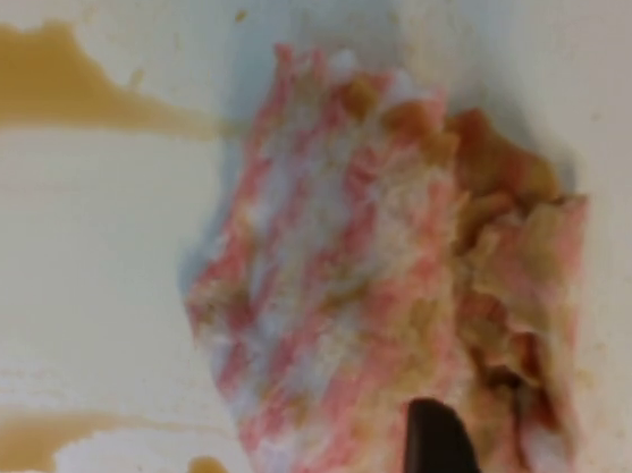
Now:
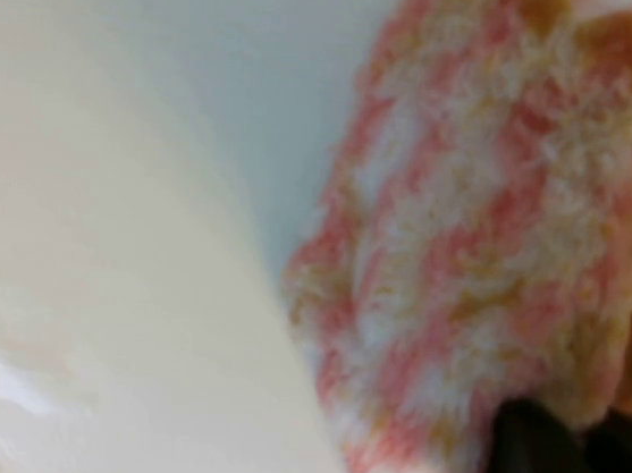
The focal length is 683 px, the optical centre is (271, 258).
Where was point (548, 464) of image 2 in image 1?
on the gripper
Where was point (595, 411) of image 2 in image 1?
on the gripper
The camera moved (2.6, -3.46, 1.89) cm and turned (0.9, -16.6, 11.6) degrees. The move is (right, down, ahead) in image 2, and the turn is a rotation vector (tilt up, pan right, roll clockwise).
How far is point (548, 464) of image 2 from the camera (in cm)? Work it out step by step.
Same point in image 1: it moves with the camera, so can't triangulate
Depth ~ 9.1 cm
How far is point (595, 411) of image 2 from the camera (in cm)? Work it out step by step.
Same point in image 1: it moves with the camera, so can't triangulate
Depth ~ 10.6 cm
